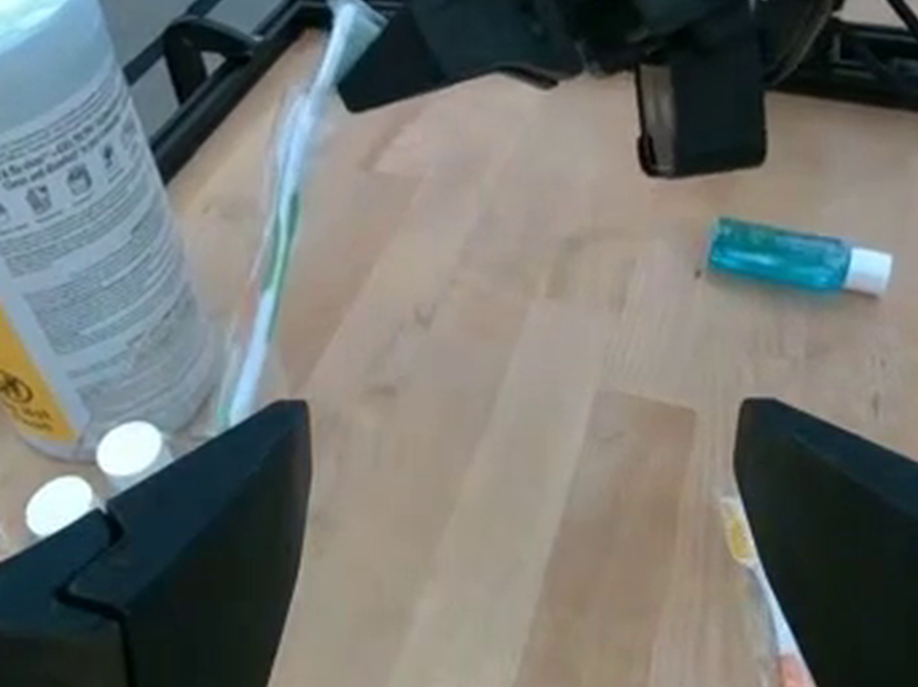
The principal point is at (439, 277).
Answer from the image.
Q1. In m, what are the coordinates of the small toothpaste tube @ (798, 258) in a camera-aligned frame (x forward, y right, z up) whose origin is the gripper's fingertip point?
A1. (0.343, 0.177, 0.028)

